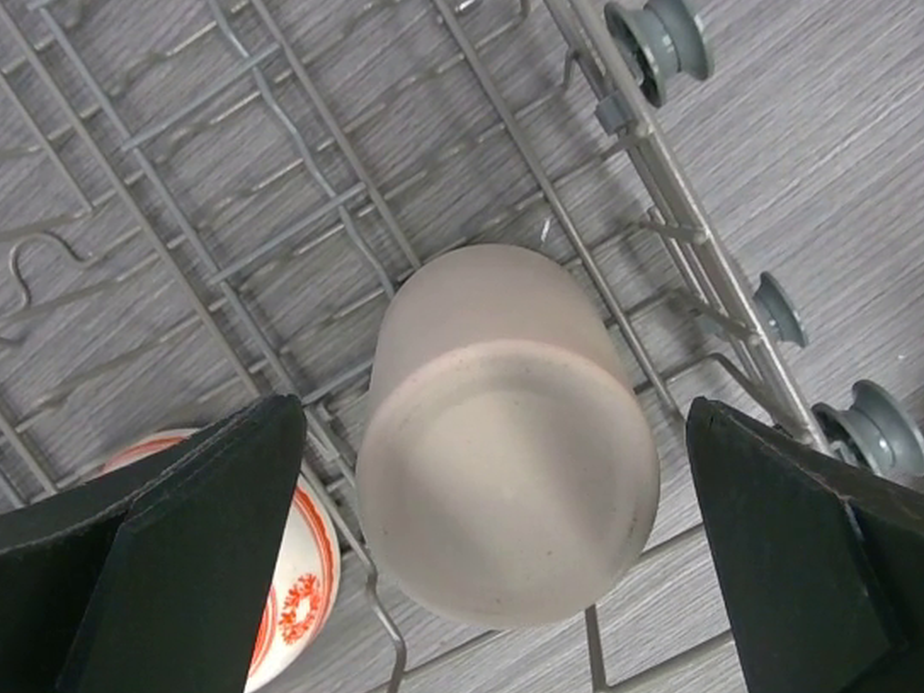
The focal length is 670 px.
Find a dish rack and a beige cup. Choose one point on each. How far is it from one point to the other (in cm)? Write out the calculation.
Dish rack: at (206, 205), depth ≈ 25.9 cm
Beige cup: at (509, 463), depth ≈ 12.8 cm
Difference in the image plane ≈ 13.9 cm
Depth difference = 25.9 - 12.8 = 13.1 cm
Total distance = √(difference in the image plane² + depth difference²) = √(13.9² + 13.1²) = 19.1 cm
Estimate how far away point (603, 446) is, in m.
0.128
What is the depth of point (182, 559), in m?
0.093
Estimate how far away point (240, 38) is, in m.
0.247
